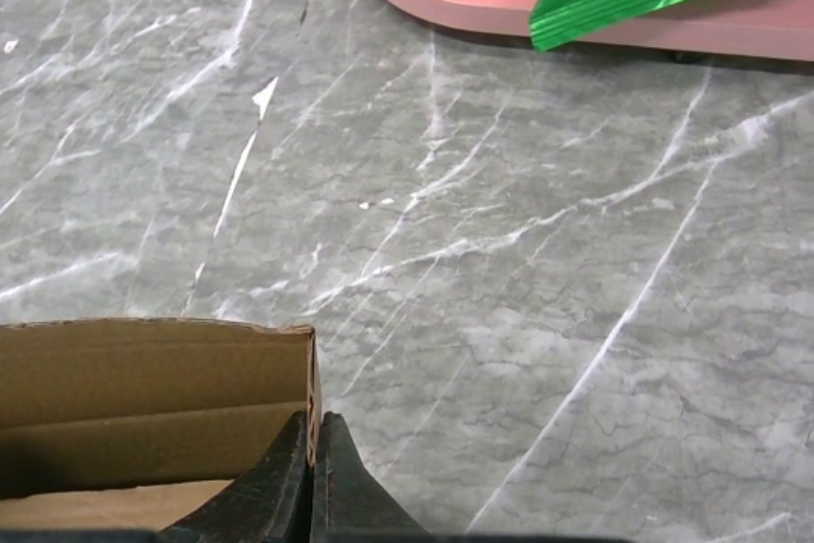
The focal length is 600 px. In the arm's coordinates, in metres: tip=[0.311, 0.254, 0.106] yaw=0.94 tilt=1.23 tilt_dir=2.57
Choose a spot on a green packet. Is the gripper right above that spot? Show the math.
Green packet: pixel (564, 16)
Where the gripper would land: (372, 485)
Gap right in the picture ≈ 0.093 m
Gap up in the picture ≈ 0.187 m
Picture right, in the arm's axes = (cos(yaw), sin(yaw)) = (cos(0.94), sin(0.94)) = (0.590, 0.808)
Picture up, in the arm's axes = (-sin(yaw), cos(yaw)) = (-0.808, 0.590)
Move = gap right × picture right + gap up × picture up = 0.093 × (0.590, 0.808) + 0.187 × (-0.808, 0.590) = (-0.096, 0.185) m
New position = tip + move = (0.311, 0.254) + (-0.096, 0.185) = (0.215, 0.439) m
Length of the move = √((-0.096)² + 0.185²) = 0.208 m
Lined up (within 0.02 m)? 0.208 ≥ 0.02, so no
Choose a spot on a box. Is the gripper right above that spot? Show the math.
Box: pixel (84, 423)
Where the gripper would land: (372, 485)
Gap right in the picture ≈ -0.062 m
Gap up in the picture ≈ 0.003 m
Picture right, in the arm's axes = (cos(yaw), sin(yaw)) = (cos(0.94), sin(0.94)) = (0.590, 0.808)
Picture up, in the arm's axes = (-sin(yaw), cos(yaw)) = (-0.808, 0.590)
Move = gap right × picture right + gap up × picture up = -0.062 × (0.590, 0.808) + 0.003 × (-0.808, 0.590) = (-0.039, -0.048) m
New position = tip + move = (0.311, 0.254) + (-0.039, -0.048) = (0.272, 0.206) m
Length of the move = √((-0.039)² + (-0.048)²) = 0.062 m
Lined up (within 0.02 m)? 0.062 ≥ 0.02, so no
